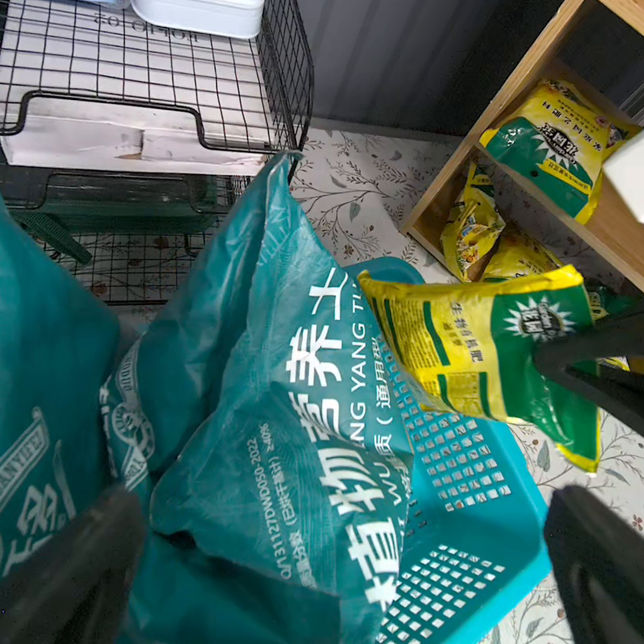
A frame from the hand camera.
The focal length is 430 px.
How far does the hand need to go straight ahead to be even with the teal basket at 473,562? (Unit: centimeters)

approx. 14.1 centimeters

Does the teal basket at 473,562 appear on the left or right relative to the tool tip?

right

